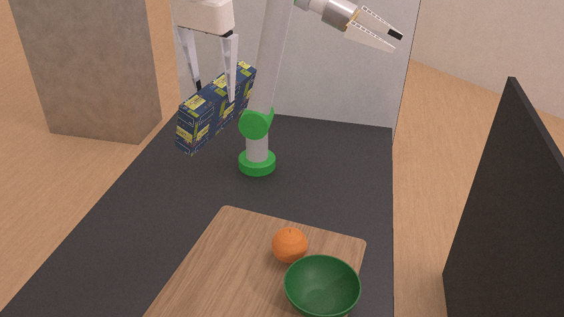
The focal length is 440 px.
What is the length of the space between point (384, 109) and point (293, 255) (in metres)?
0.688

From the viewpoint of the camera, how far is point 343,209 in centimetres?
107.5

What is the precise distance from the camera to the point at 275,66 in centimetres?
102.5

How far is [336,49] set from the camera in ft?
4.319

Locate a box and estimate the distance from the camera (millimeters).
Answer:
(212, 110), 731 millimeters

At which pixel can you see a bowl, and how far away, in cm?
[322, 287], 86.5 cm

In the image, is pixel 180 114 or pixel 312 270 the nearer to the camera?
pixel 180 114

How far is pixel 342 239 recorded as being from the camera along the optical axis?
0.984 meters

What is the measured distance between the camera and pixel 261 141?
3.743ft

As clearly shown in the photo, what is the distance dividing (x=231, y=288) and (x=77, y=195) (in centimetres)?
152.7

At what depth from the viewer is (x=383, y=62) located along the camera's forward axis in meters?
1.309

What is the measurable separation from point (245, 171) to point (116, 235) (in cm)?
36.2

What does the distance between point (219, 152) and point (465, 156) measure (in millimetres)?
1720

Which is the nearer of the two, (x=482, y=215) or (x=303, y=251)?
(x=303, y=251)

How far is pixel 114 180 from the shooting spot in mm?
2212

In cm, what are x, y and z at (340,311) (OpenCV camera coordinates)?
(11.0, 28.5, 81.2)

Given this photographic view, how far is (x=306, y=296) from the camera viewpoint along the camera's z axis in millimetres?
846

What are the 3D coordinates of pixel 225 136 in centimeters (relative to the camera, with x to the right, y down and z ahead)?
(-17.6, -6.9, 135.2)

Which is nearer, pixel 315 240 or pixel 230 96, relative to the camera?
pixel 230 96
